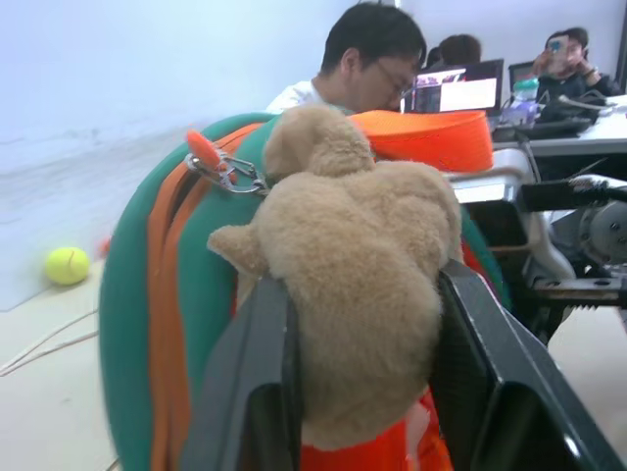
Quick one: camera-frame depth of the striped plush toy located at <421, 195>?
I can't find the striped plush toy in this picture.
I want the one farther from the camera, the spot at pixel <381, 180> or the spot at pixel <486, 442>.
The spot at pixel <381, 180> is the farther one.
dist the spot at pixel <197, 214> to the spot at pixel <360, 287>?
My estimate is 6.6 cm.
